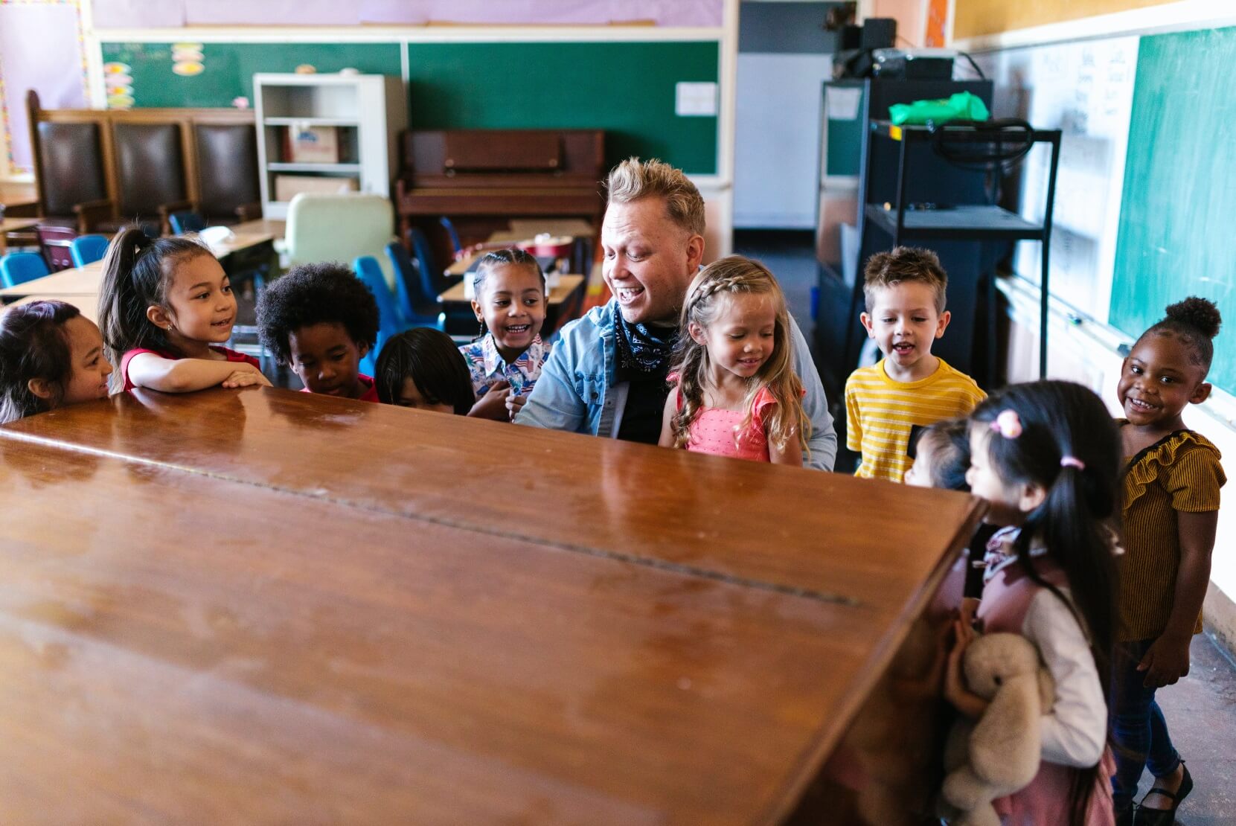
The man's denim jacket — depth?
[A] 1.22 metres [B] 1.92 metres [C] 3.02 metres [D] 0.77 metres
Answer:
C
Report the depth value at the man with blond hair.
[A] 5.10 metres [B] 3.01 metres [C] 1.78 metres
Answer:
B
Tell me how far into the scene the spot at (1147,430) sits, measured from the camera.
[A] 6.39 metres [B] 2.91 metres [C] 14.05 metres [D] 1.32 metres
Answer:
B
